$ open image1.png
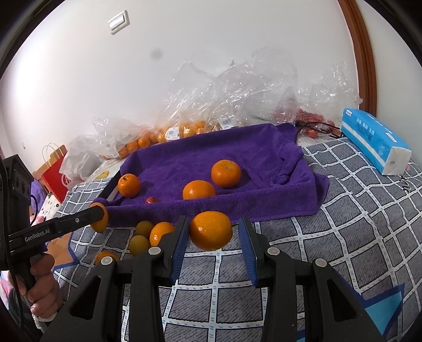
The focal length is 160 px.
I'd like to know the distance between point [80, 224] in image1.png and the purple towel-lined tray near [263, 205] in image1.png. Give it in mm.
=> 207 mm
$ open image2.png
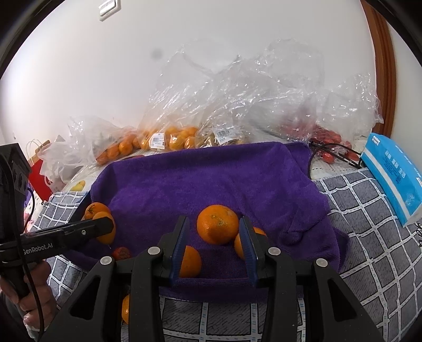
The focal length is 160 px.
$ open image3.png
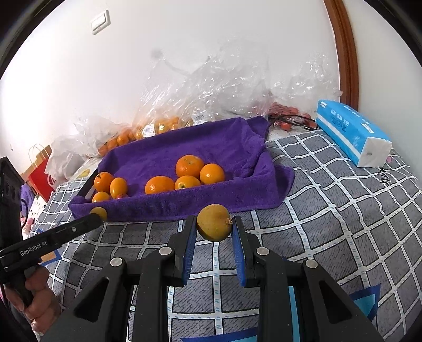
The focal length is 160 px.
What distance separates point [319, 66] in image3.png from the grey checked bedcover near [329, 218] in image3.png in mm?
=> 401 mm
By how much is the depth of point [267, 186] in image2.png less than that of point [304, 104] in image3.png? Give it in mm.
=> 131 mm
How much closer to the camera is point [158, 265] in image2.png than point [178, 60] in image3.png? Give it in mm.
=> 314 mm
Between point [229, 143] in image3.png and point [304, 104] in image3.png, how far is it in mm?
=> 246 mm
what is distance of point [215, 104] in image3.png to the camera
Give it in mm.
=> 342 mm
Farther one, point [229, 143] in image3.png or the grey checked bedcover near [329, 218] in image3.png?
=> point [229, 143] in image3.png
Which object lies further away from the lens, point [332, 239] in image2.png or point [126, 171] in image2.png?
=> point [126, 171] in image2.png
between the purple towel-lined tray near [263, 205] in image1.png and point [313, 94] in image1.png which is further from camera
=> point [313, 94] in image1.png
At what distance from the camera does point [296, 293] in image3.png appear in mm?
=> 59 mm
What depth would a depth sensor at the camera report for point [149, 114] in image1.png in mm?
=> 507 mm
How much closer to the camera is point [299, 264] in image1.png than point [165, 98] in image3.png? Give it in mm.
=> 336 mm
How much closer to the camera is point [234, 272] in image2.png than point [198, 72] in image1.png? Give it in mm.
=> 215 mm
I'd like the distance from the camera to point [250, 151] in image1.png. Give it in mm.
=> 295 mm
